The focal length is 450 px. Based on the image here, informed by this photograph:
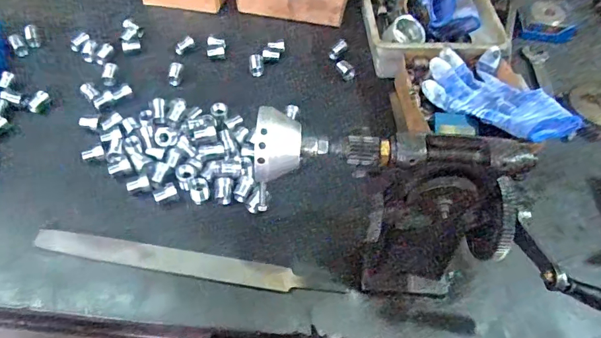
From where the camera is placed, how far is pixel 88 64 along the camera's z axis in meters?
0.571

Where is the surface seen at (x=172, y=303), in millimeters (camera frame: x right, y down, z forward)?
(-121, 127, 418)

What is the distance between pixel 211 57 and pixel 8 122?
255mm

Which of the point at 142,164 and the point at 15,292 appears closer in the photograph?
the point at 15,292

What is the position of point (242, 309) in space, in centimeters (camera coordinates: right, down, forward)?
(-5.5, 13.3, 42.0)

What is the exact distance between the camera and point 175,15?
2.137 feet

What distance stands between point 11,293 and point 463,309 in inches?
17.05

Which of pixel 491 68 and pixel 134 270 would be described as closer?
pixel 134 270

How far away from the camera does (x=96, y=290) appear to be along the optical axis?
0.411 m

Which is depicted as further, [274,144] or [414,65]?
[414,65]

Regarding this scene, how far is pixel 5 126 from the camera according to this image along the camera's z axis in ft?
1.642

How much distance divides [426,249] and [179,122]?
11.78 inches

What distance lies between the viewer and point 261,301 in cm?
42.1

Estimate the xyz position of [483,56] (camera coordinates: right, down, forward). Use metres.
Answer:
(0.229, -0.141, 0.566)

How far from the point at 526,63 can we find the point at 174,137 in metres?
0.509

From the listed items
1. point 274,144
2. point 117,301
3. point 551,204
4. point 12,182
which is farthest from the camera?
point 551,204

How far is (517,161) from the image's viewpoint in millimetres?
322

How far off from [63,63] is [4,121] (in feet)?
0.369

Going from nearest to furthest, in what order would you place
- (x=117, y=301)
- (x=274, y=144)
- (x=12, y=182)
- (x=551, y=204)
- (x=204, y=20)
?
(x=274, y=144)
(x=117, y=301)
(x=12, y=182)
(x=551, y=204)
(x=204, y=20)

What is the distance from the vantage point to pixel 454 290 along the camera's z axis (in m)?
0.443

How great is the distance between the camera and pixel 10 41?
0.585 metres

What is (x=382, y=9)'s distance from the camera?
0.665 meters

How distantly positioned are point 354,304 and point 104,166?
301 millimetres
